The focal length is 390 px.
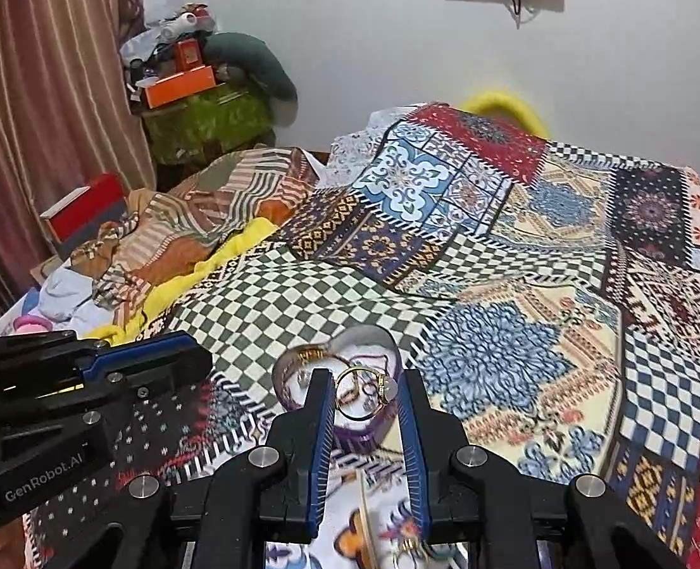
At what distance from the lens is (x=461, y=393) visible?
284 mm

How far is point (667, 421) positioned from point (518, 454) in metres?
0.129

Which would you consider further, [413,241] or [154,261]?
[154,261]

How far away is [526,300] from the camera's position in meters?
0.351

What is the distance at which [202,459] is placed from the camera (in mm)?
262

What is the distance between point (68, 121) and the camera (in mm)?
1297

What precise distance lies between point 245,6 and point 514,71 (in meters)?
1.204

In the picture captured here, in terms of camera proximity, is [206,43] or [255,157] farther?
[206,43]

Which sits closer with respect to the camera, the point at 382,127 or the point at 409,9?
the point at 382,127

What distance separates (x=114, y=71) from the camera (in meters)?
1.353

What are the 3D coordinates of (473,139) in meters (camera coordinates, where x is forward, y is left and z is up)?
(0.631, -0.216, 0.255)

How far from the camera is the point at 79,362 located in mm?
145

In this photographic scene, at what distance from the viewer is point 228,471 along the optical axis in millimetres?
74

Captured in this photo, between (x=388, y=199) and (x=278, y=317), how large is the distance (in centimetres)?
25.6

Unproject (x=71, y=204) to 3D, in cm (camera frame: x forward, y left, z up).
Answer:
(96.5, 86.1, 24.6)

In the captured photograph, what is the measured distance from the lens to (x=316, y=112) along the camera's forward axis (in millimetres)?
1625

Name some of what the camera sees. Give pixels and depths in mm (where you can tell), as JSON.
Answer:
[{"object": "cluttered green stand", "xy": [208, 115], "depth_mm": 1402}, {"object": "gold ring", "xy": [363, 397]}, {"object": "purple heart-shaped box", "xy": [366, 431], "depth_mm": 248}]

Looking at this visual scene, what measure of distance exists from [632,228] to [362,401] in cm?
51.7
